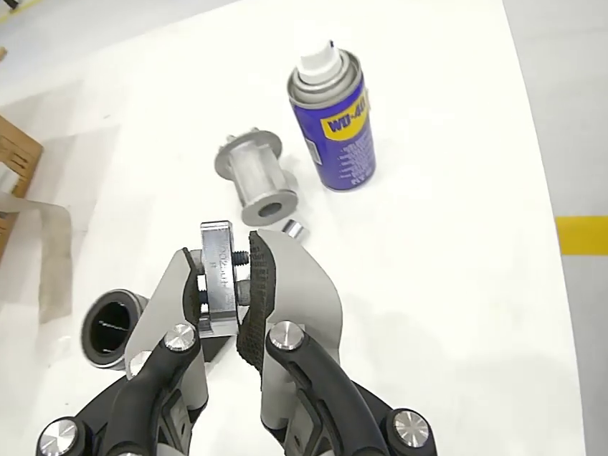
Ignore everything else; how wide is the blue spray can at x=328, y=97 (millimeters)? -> ~42 mm
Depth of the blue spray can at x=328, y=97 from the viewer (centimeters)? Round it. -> ~19 cm
